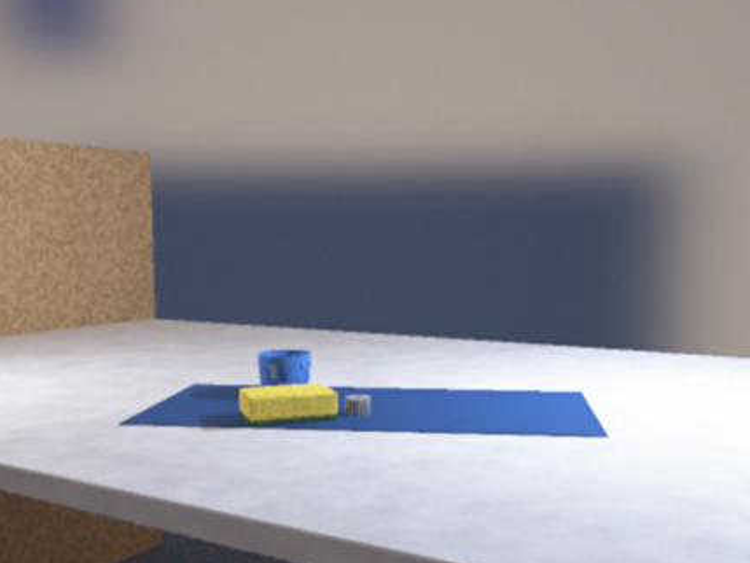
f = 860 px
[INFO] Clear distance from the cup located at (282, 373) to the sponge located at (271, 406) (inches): 3
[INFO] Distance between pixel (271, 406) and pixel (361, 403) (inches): 4
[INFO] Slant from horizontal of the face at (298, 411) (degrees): 89
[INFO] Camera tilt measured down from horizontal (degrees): 3
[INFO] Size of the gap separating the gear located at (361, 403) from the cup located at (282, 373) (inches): 4
